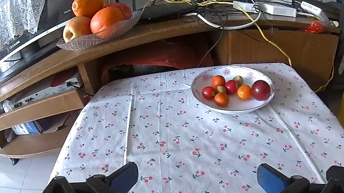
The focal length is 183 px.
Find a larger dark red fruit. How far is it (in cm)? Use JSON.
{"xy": [260, 90], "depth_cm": 34.3}
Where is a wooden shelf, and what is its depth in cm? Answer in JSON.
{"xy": [172, 30], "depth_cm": 39.5}
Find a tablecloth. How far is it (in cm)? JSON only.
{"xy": [196, 138], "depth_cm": 32.5}
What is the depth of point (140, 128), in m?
0.350
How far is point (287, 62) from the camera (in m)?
0.507
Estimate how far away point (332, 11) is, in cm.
70.4
